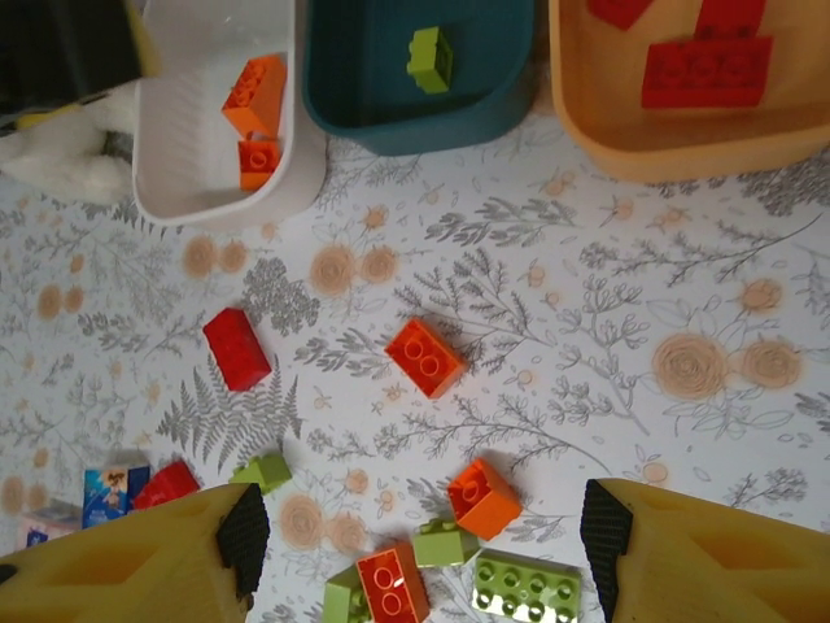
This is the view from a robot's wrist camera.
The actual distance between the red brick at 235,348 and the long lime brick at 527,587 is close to 27.3cm.
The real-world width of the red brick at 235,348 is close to 3.7cm.
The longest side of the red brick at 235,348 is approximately 6.6cm.
